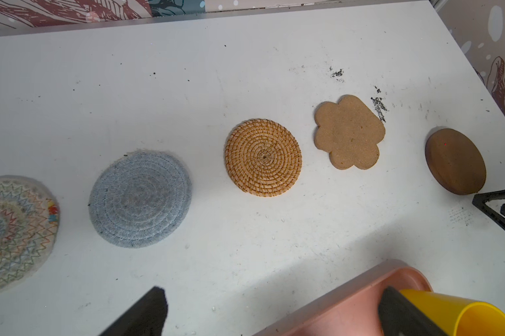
[request] If the grey-blue woven round were turned to face toward the dark brown wooden disc, which way would it face in the image, left or right?
[reply] Right
[request] If I put my fingers on the left side of the grey-blue woven round, from the camera's view, are they between the grey-blue woven round and the dark brown wooden disc?
[reply] No
